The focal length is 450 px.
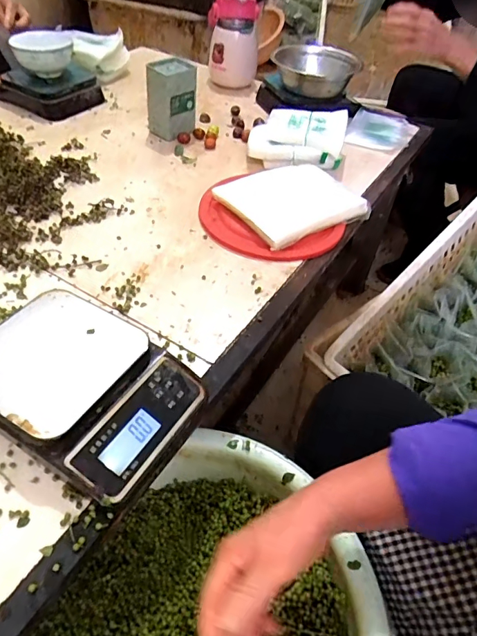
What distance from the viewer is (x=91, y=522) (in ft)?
1.25

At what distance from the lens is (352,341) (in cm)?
72.1

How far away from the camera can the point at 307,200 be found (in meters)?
0.79

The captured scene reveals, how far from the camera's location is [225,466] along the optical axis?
53.6cm

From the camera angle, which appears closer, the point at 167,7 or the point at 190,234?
the point at 190,234

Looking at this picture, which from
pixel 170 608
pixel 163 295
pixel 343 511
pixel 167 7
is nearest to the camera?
pixel 343 511

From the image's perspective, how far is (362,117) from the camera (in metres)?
0.98

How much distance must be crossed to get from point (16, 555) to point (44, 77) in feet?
3.11

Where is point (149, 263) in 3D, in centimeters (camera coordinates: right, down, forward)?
(-12.4, -7.7, 62.3)

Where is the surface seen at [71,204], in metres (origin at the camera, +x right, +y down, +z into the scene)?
(-0.262, -0.177, 0.702)

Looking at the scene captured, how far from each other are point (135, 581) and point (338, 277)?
2.988 ft

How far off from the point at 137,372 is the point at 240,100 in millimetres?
856

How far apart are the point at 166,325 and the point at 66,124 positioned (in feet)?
2.01

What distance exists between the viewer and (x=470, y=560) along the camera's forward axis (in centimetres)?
40.2

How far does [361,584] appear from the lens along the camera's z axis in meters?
0.41

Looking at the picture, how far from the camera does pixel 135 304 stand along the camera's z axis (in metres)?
0.57

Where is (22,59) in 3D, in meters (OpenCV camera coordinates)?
(-0.448, -0.536, 0.928)

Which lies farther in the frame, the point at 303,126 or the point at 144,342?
the point at 303,126

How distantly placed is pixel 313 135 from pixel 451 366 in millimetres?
472

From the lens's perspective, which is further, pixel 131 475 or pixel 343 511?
pixel 131 475

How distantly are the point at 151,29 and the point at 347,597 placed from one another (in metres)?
2.03

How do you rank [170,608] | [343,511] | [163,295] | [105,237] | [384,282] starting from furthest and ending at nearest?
1. [384,282]
2. [105,237]
3. [163,295]
4. [170,608]
5. [343,511]

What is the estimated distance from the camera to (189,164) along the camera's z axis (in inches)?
32.46
